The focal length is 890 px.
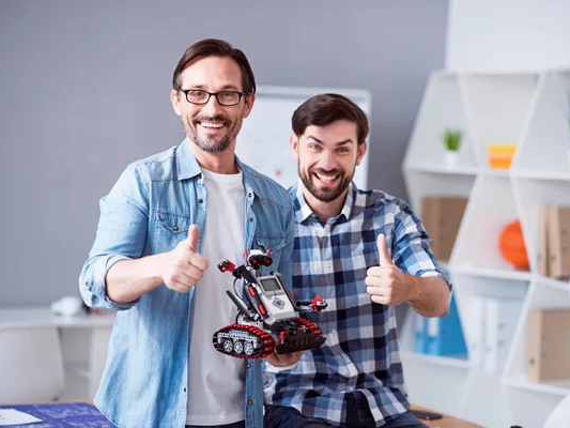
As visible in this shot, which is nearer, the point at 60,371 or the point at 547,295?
the point at 60,371

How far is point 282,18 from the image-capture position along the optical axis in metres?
4.96

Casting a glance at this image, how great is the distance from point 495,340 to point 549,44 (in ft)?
5.06

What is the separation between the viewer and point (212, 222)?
2.05 m

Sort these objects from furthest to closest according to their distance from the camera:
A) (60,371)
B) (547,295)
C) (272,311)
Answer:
(547,295)
(60,371)
(272,311)

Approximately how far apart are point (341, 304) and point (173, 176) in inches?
35.4

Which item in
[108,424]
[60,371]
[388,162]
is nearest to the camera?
[108,424]

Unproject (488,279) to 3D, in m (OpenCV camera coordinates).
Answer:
(1.07, 0.34, 4.69)

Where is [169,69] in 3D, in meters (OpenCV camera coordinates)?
(-0.61, -0.77, 4.73)

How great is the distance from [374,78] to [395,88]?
0.46 feet

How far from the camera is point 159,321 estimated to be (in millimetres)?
1952

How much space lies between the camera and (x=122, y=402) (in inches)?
77.6

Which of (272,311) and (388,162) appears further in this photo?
(388,162)

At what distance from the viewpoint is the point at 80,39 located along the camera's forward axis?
4.55 m

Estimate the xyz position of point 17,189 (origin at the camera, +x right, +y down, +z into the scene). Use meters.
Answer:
(-1.33, -0.12, 4.47)

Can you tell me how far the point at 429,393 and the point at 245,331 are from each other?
10.7 ft

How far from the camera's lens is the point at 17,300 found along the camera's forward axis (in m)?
4.51

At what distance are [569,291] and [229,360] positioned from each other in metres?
2.39

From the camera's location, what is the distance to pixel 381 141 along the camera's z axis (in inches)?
205

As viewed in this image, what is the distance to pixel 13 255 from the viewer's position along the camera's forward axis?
4476mm

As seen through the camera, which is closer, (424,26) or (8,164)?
(8,164)

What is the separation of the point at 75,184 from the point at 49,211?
19 cm

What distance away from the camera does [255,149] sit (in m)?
4.56
